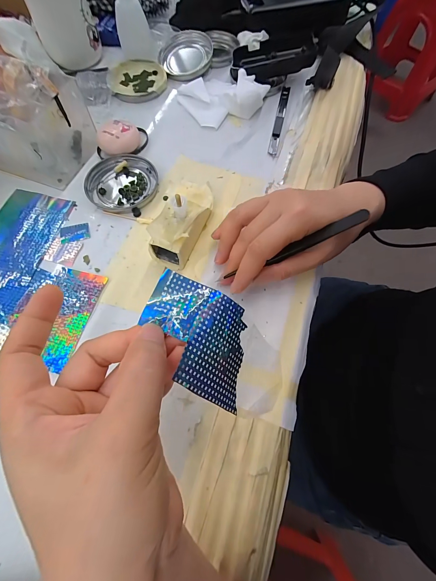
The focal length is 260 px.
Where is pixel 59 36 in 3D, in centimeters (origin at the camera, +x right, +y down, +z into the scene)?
(-21.1, -33.8, 34.5)

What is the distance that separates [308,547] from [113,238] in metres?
0.872

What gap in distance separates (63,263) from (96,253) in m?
0.033

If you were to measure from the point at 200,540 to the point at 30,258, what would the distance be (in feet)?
0.914

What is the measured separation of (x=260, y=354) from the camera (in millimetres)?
224

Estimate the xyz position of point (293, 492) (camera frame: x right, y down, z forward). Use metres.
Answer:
(0.102, 0.273, 0.351)

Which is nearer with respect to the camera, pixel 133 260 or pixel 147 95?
pixel 133 260

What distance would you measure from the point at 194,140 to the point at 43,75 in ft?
0.539

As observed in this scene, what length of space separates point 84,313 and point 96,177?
0.528 feet

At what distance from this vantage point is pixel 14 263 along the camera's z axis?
0.843ft

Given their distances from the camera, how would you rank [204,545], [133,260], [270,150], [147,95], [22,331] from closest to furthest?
1. [22,331]
2. [204,545]
3. [133,260]
4. [270,150]
5. [147,95]

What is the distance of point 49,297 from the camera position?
150 mm

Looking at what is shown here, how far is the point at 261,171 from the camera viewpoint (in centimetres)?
30.6

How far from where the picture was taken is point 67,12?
1.068ft

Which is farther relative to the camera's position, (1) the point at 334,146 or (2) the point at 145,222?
(1) the point at 334,146

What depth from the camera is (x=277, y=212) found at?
207 millimetres

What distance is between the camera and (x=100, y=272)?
0.256 metres

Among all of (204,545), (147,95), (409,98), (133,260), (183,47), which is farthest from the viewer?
(409,98)

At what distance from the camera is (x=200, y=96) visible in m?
0.345

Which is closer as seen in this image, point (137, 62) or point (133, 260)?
point (133, 260)

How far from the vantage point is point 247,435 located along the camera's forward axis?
195 mm

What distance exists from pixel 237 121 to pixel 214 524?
1.355 feet

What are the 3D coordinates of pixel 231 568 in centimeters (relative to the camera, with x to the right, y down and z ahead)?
(0.9, 18.1, 16.9)
